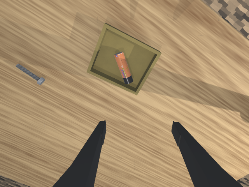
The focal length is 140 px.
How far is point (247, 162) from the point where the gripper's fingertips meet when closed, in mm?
509

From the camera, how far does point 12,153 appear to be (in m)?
0.48

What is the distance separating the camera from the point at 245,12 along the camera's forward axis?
30.76 inches

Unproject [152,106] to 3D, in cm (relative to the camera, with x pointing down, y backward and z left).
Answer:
(3.3, -37.2, -7.2)

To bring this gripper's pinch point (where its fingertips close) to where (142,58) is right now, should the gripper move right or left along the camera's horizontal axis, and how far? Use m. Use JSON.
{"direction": "right", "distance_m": 0.027}

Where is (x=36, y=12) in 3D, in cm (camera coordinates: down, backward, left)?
(-16.8, -29.1, 18.0)

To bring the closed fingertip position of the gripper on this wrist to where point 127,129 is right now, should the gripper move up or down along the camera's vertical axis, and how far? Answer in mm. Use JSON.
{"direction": "down", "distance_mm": 74}

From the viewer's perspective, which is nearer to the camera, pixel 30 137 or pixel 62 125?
pixel 62 125

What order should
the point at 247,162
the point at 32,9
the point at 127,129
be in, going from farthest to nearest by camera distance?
the point at 247,162, the point at 127,129, the point at 32,9

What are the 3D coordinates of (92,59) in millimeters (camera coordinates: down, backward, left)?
(-72, -301, 67)

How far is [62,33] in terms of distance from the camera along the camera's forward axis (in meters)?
0.31

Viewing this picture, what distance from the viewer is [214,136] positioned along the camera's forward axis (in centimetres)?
40.4

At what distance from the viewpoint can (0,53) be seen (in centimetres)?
33.4

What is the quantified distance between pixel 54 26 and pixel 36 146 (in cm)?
38.2

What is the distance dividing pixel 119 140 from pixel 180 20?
0.35 metres

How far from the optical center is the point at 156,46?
30.6 centimetres

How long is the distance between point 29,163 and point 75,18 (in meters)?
0.52

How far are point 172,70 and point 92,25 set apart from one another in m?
0.20

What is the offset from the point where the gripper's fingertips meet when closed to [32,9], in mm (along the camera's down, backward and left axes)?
(-204, -149, 204)

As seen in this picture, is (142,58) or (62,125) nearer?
(142,58)

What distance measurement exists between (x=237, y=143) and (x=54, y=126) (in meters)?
0.54

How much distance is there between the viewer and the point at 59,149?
465mm

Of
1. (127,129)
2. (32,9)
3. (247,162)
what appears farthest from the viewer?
(247,162)

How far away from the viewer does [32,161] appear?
49.8cm

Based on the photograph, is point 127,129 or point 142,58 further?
point 127,129

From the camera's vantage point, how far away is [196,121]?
385 millimetres

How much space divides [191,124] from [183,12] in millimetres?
276
